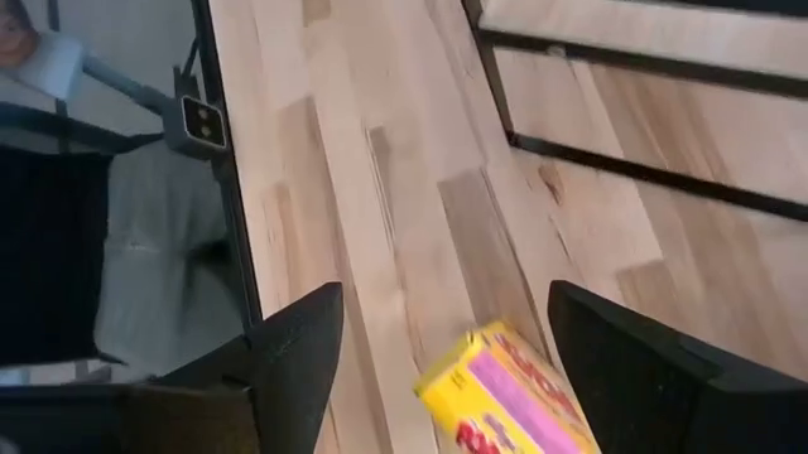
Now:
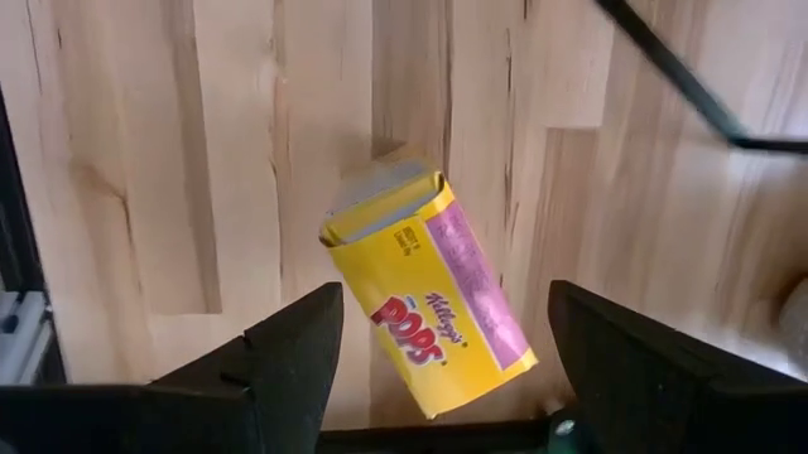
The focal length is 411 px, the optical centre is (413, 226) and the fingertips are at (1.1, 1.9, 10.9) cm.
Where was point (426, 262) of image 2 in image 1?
[474, 392]
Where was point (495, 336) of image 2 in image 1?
[545, 439]
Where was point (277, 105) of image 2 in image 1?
[408, 316]
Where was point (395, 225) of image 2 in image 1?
[449, 371]
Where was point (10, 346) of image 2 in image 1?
out of view
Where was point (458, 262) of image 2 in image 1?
[497, 388]
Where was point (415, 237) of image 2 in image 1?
[462, 377]
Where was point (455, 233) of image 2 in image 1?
[489, 369]
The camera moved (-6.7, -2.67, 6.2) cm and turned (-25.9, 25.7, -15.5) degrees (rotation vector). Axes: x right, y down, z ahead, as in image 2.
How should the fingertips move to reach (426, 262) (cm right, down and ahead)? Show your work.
Match in image 1: (474, 392)
Lens distortion: small
Without the rotation = (474, 392) rotated by (25.9, -25.7, 15.5) degrees = (265, 185)
Shift in x = 265 - 426 = -161 px
Pixels from centre = 265 - 413 = -148 px
Depth = (focal length · move right - pixels from centre · move ahead) / shift = (411 · (-6.7) - (-148) · 6.2) / (-161) = (-2753.7 - (-917.6)) / (-161) = -1836.1 / (-161) = 11.4 cm
Right of the camera = (x - centre x) · depth / focal length = (426 - 413) · 11.4 / 411 = 0.4 cm
Down from the camera = (y - centre y) · depth / focal length = (262 - 226) · 11.4 / 411 = 1.0 cm
Offset = (right, down, depth) - fingertips = (0.4, 1.0, 11.4) - (1.1, 1.9, 10.9) = (-0.7, -0.9, 0.5) cm
If I closed now, would that point be between the fingertips? maybe
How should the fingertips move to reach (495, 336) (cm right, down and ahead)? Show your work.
Match in image 1: (545, 439)
Lens distortion: small
Without the rotation = (545, 439) rotated by (25.9, -25.7, 15.5) degrees = (321, 234)
Shift in x = 321 - 495 = -174 px
Pixels from centre = 321 - 413 = -92 px
Depth = (focal length · move right - pixels from centre · move ahead) / shift = (411 · (-6.7) - (-92) · 6.2) / (-174) = (-2753.7 - (-570.4)) / (-174) = -2183.3 / (-174) = 12.5 cm
Right of the camera = (x - centre x) · depth / focal length = (495 - 413) · 12.5 / 411 = 2.5 cm
Down from the camera = (y - centre y) · depth / focal length = (336 - 226) · 12.5 / 411 = 3.3 cm
Offset = (right, down, depth) - fingertips = (2.5, 3.3, 12.5) - (1.1, 1.9, 10.9) = (1.4, 1.4, 1.6) cm
If I closed now, would that point be between the fingertips? no
